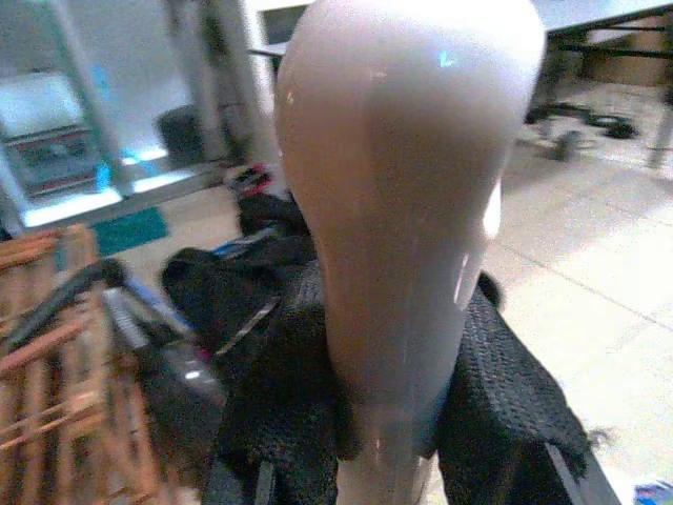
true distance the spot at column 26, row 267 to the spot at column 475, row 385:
104.2 cm
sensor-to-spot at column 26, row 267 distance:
86.9 cm
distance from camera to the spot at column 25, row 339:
60.5 cm
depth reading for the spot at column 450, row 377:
6.6 cm
